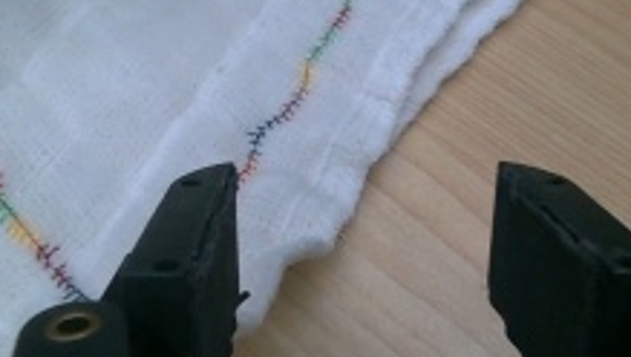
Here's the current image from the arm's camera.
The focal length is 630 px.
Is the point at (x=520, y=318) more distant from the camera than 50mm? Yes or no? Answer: yes
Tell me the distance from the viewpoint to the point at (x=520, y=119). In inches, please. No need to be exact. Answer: It's about 8in away.
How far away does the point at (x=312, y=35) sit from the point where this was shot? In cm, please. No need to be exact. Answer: Around 19cm.
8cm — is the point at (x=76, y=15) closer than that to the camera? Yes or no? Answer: no
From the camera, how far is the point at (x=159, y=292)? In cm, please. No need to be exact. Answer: About 7cm.
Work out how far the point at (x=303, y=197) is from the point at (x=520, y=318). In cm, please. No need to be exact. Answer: ~9cm
